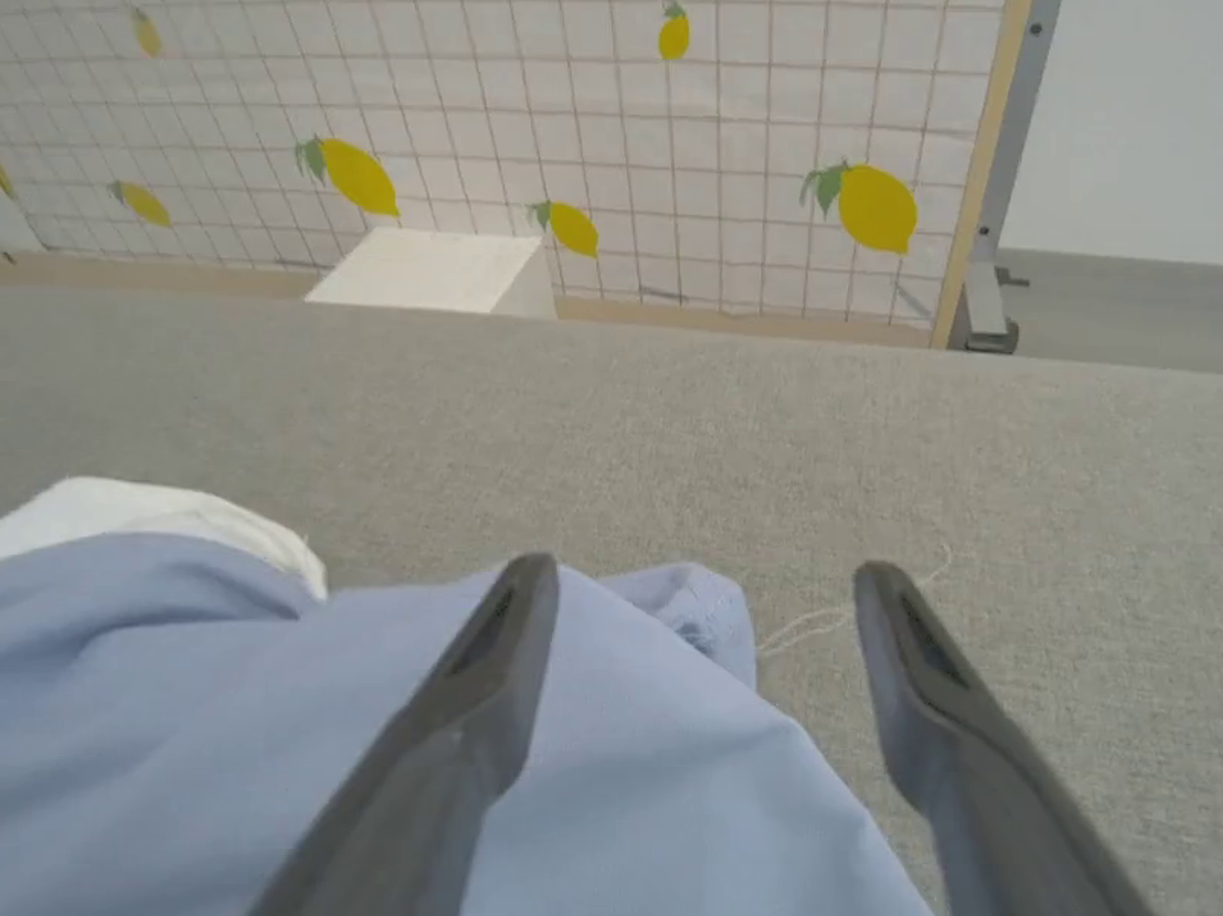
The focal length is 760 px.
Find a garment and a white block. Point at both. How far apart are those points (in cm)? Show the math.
Garment: pixel (31, 752), depth ≈ 18.0 cm
White block: pixel (458, 272), depth ≈ 83.4 cm
Gap across the image ≈ 33.1 cm
Depth gap = 83.4 - 18.0 = 65.4 cm
Distance = √(gap across the image² + depth gap²) = √(33.1² + 65.4²) = 73.3 cm
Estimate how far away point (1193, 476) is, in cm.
28.0
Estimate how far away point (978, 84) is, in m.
0.662
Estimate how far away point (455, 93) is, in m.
0.772
